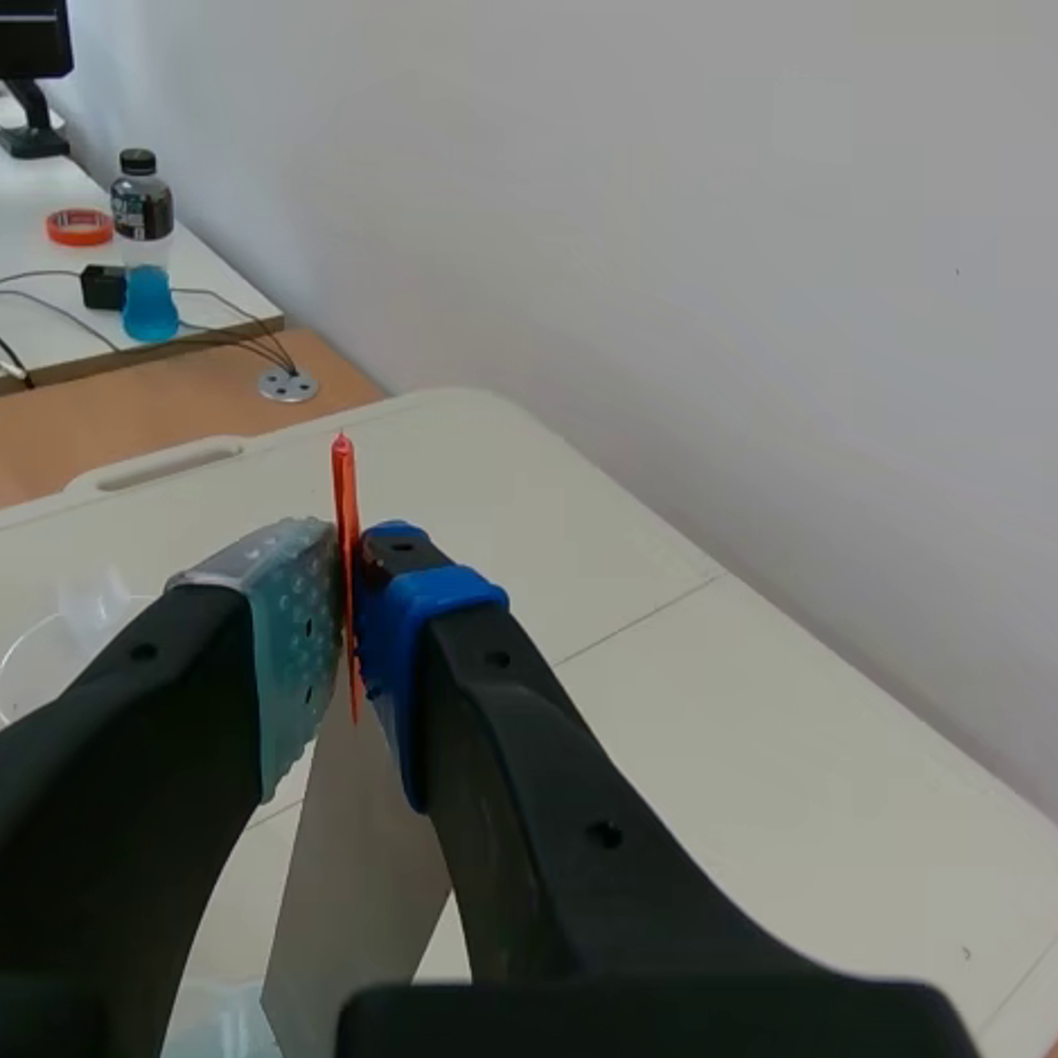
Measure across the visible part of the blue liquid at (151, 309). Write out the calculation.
True size: about 9.1 cm
Opposite edges: (151, 267), (151, 341)
Size in the image = 341 - 267 = 74 px
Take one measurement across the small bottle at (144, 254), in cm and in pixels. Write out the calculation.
True size: about 22.6 cm
Opposite edges: (139, 149), (149, 340)
Size in the image = sqrt((149 - 139)^2 + (340 - 149)^2) = 191 px
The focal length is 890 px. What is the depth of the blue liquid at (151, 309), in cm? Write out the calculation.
Depth = focal length * true size / size in the image = 890 * 9.1 / 74 = 109.4 cm
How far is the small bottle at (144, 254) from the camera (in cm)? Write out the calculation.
Depth = focal length * true size / size in the image = 890 * 22.6 / 191 = 105.3 cm
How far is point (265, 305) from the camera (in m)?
1.206
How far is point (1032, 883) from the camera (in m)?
0.444
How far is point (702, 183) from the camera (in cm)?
66.9
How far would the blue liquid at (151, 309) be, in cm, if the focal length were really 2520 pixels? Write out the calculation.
Depth = focal length * true size / size in the image = 2520 * 9.1 / 74 = 309.9 cm
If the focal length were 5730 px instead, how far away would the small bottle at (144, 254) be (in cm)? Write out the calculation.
Depth = focal length * true size / size in the image = 5730 * 22.6 / 191 = 678.0 cm
